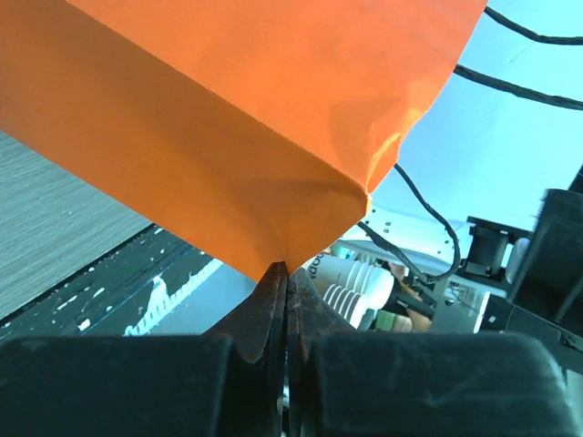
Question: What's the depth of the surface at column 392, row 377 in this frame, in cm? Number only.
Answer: 3.1

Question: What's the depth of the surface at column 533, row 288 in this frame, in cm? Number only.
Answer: 19.6

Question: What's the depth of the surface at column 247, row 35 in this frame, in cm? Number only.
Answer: 10.7

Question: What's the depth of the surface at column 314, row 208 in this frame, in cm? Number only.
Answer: 11.7

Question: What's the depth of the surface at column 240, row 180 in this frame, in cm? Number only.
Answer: 12.6

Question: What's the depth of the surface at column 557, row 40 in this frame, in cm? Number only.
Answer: 59.1

